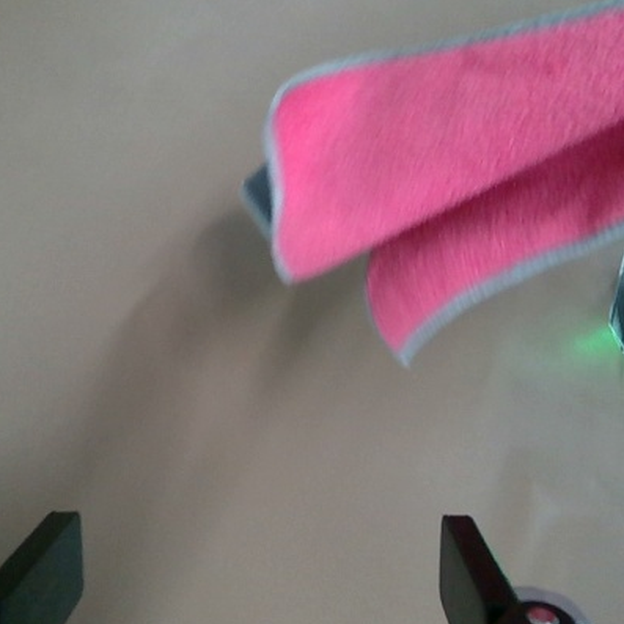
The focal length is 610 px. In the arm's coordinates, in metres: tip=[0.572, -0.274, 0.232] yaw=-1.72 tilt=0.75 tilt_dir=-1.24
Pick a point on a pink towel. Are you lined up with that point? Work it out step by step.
Pink towel: at (473, 164)
Going straight down, the gripper lands at: (19, 487)
Error right in the picture: about 0.110 m
Error up in the picture: about 0.137 m
Picture right, in the arm's axes = (cos(yaw), sin(yaw)) = (cos(-1.72), sin(-1.72)) = (-0.149, -0.989)
Picture up, in the arm's axes = (-sin(yaw), cos(yaw)) = (0.989, -0.149)
Move = error right * picture right + error up * picture up = 0.110 * (-0.149, -0.989) + 0.137 * (0.989, -0.149) = (0.119, -0.129) m
Goal = tip + move = (0.572, -0.274) + (0.119, -0.129) = (0.691, -0.403) m
Length of the move = sqrt(0.119^2 + (-0.129)^2) = 0.176 m
Lined up (within 0.02 m)? 0.176 >= 0.02, so no
